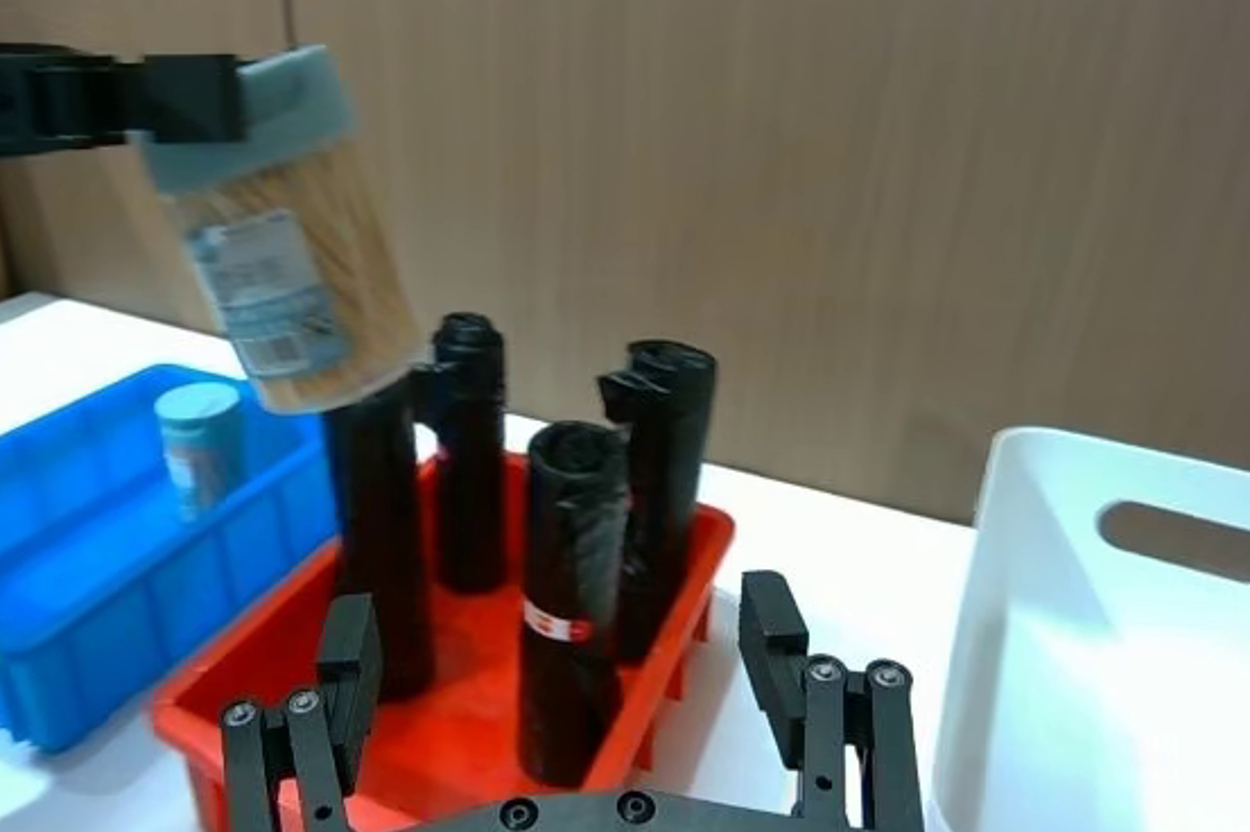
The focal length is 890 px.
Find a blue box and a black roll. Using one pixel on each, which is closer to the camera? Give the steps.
Blue box: at (32, 577), depth ≈ 51.7 cm
Black roll: at (575, 460), depth ≈ 34.8 cm
Compare the depths: 34.8 < 51.7
Closer: black roll
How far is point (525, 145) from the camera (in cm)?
63.7
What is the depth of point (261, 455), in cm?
60.0
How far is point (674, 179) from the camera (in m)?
0.60
